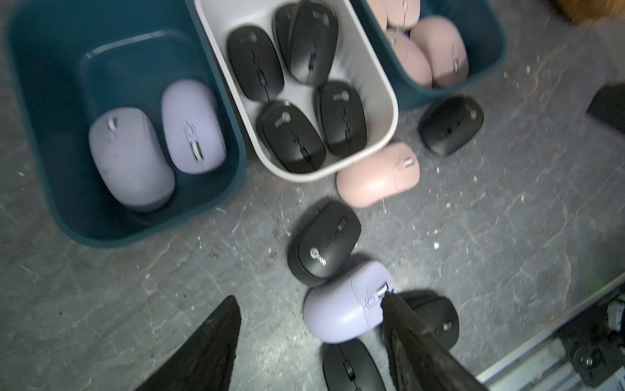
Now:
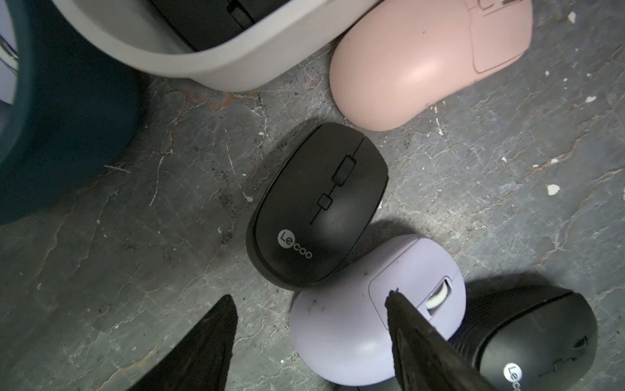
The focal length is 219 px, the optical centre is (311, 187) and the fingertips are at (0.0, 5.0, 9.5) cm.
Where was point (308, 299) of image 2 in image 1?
[319, 290]
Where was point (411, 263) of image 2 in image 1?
[371, 272]
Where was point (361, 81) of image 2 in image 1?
[351, 186]
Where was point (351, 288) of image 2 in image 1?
[342, 283]
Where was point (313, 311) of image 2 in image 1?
[321, 296]
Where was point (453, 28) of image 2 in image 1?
[387, 172]
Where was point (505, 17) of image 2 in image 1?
[407, 171]
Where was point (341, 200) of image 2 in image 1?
[340, 237]
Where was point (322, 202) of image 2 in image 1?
[332, 237]
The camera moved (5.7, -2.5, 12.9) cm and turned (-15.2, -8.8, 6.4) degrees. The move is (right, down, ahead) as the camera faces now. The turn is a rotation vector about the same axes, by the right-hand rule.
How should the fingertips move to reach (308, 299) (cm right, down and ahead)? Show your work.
Same point in image 1: (319, 290)
Lens distortion: small
With the camera's turn undone = (319, 290) rotated by (15.2, 8.8, -6.4) degrees = (359, 224)
Parallax in y = 224 - 299 = -75 px
Pixels from centre = 224 - 187 = 37 px
Depth = (focal length * move down - pixels from centre * move ahead) / parallax = (219 * (-2.5) - 37 * 12.9) / (-75) = (-547.5 - 477.3) / (-75) = -1024.8 / (-75) = 13.7 cm
Right of the camera: about -0.2 cm
Down from the camera: about 6.6 cm
From the fingertips = (right, down, depth) - fingertips = (-0.2, 6.6, 13.7) - (0.0, 5.0, 9.5) = (-0.2, 1.6, 4.2) cm
Is that point where the fingertips would close? no
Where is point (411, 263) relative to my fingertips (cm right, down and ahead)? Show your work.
Same point in image 1: (371, 272)
Lens distortion: small, but non-square pixels can throw off triangulation
Estimated depth: about 11.9 cm
Right of the camera: about 5.4 cm
Down from the camera: about 3.9 cm
From the fingertips = (right, down, depth) - fingertips = (5.4, 3.9, 11.9) - (0.0, 5.0, 9.5) = (5.4, -1.1, 2.4) cm
Is that point where the fingertips would close? no
